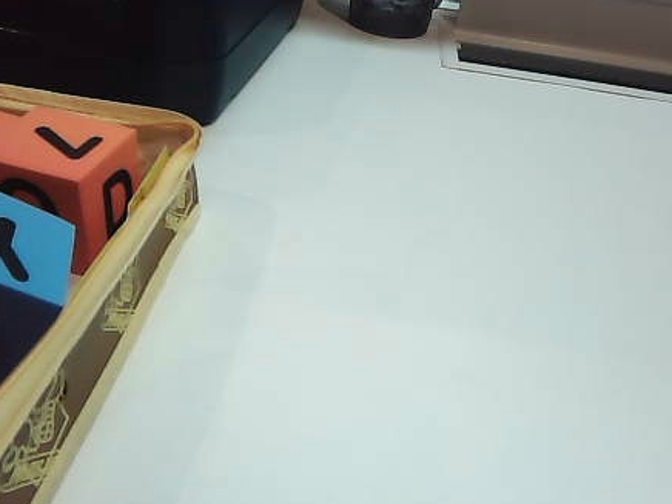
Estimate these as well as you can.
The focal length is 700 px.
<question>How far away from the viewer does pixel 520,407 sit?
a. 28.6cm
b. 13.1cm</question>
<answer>a</answer>
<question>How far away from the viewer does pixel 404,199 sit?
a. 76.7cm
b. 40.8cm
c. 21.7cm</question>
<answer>b</answer>
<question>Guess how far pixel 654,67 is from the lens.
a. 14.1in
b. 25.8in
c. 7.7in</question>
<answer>b</answer>
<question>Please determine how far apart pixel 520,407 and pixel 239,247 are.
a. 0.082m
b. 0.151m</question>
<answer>b</answer>
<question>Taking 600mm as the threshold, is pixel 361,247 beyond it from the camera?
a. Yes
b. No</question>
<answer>b</answer>
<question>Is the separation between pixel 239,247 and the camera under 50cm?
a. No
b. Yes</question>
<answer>b</answer>
